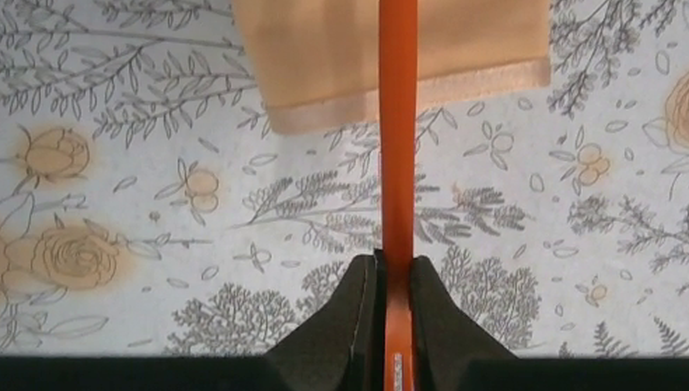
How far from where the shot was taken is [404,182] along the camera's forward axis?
5.35 inches

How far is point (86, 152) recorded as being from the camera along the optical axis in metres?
0.20

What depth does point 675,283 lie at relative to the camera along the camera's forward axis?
26.2 cm

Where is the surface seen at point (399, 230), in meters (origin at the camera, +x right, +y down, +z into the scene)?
(0.013, 0.008, 0.137)

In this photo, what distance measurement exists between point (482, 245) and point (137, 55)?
5.57 inches

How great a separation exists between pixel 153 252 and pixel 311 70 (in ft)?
0.32

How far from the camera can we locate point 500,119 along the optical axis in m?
0.21

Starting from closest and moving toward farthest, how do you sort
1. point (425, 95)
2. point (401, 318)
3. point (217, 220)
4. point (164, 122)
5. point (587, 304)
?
1. point (401, 318)
2. point (425, 95)
3. point (164, 122)
4. point (217, 220)
5. point (587, 304)

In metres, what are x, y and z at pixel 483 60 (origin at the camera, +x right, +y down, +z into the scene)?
(0.039, -0.037, 0.164)

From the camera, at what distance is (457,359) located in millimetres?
81

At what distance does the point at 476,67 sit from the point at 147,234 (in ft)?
0.41

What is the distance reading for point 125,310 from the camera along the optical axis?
0.23m

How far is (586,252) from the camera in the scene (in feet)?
0.81

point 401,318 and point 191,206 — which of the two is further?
point 191,206

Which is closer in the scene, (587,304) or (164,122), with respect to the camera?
(164,122)

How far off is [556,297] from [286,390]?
23.8 centimetres

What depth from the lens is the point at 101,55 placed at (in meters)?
0.18

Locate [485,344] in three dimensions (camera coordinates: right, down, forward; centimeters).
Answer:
(2.1, 2.2, 8.8)

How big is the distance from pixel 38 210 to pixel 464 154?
0.473ft

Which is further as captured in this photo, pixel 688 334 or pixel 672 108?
pixel 688 334

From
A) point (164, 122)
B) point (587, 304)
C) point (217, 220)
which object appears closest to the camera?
point (164, 122)

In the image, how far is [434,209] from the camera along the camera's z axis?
0.23m

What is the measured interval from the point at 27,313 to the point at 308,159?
0.12 meters
